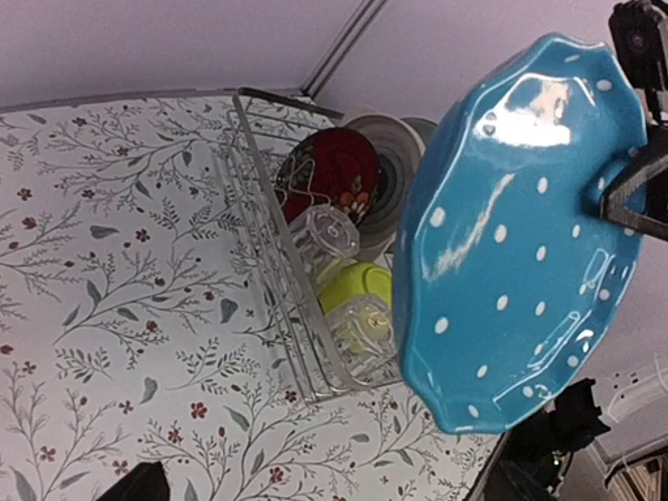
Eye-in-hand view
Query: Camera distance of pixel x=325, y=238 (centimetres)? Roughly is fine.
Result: Approximately 44cm.
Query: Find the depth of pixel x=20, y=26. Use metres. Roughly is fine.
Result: Approximately 0.38m.
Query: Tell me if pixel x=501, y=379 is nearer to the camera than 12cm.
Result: No.
